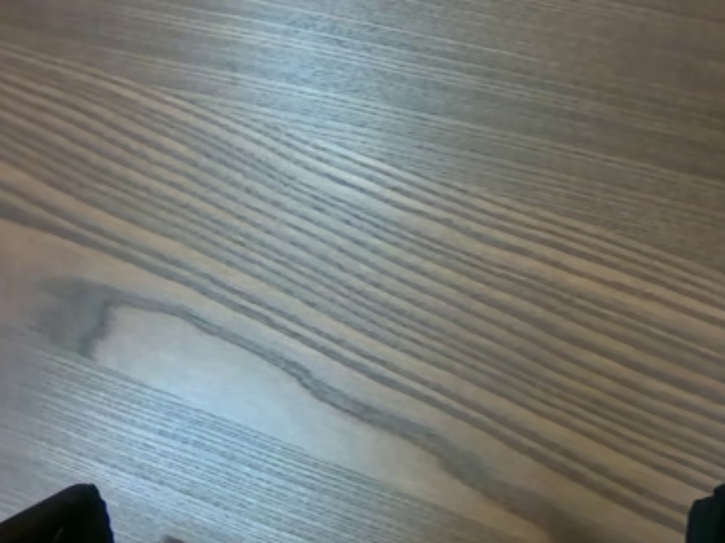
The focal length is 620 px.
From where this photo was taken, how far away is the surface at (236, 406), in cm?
32.3 cm or so.
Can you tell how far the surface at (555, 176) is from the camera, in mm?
The surface at (555, 176) sits about 281 mm away.
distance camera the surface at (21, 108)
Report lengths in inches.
The depth is 14.0 in.
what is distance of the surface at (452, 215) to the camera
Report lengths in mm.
It's 294 mm away.
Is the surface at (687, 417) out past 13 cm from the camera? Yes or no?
yes
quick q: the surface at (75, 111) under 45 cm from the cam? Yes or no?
yes
